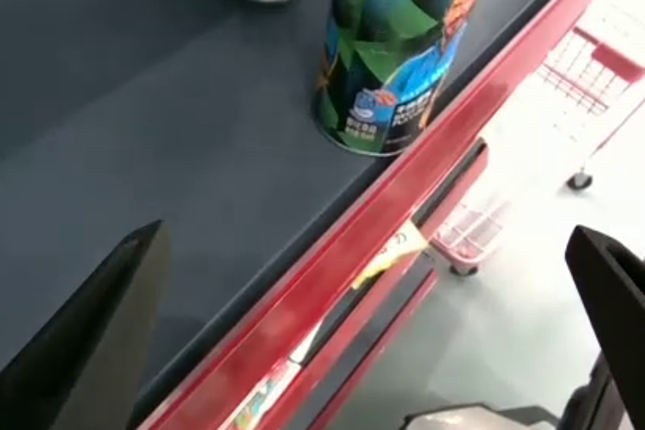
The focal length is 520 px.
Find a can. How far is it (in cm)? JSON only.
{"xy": [399, 11], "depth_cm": 21.2}
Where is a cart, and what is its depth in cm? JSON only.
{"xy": [622, 51], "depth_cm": 70.2}
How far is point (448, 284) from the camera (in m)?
1.350
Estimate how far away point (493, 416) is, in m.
0.995
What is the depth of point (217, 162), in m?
0.270
